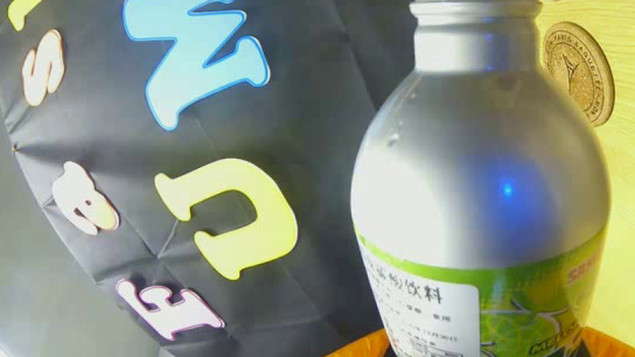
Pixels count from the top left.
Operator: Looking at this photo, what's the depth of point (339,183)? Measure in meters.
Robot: 0.794 m
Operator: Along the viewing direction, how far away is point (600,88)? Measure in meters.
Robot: 0.224 m
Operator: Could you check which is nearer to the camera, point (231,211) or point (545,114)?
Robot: point (545,114)
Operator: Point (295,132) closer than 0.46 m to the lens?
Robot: no
